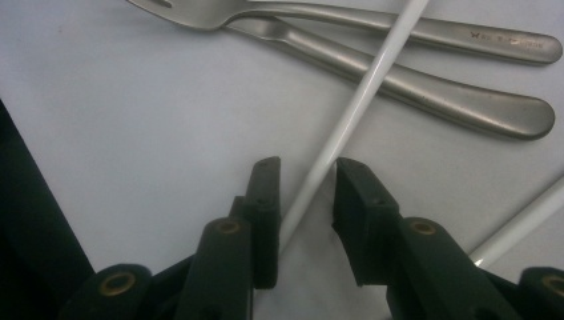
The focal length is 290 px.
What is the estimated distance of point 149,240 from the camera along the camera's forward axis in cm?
11.0

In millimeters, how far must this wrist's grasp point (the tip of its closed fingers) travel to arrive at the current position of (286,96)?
33

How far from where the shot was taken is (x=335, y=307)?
105 mm

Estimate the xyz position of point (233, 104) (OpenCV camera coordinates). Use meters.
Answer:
(-0.020, -0.022, 0.117)

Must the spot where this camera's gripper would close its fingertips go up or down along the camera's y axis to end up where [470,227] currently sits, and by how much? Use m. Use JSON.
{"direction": "down", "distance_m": 0.019}

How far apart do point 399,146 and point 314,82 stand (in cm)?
4.3

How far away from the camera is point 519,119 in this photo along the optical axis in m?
0.11

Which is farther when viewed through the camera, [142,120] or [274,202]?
[142,120]

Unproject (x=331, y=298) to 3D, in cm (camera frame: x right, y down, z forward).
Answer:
(1.8, 5.1, 10.6)

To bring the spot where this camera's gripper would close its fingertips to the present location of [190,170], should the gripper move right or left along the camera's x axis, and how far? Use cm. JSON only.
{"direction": "left", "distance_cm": 4.5}

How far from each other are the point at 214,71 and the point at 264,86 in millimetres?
22

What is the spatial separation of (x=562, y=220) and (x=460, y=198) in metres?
0.04

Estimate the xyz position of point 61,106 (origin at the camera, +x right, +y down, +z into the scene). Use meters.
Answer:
(-0.091, -0.022, 0.119)

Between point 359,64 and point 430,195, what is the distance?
5.8 cm

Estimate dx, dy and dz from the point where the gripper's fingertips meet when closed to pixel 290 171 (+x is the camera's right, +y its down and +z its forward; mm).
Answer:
(-5, -2, 1)

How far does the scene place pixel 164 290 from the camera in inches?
2.37

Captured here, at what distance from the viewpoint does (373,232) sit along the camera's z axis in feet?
0.23

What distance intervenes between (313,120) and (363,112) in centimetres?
2.1

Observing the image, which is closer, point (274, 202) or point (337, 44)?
point (274, 202)

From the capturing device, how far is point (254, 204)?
7.1cm

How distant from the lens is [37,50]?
0.12m

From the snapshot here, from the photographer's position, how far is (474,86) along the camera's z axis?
115mm

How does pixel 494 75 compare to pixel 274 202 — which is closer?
pixel 274 202

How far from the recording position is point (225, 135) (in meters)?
0.12

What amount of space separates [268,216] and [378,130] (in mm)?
67
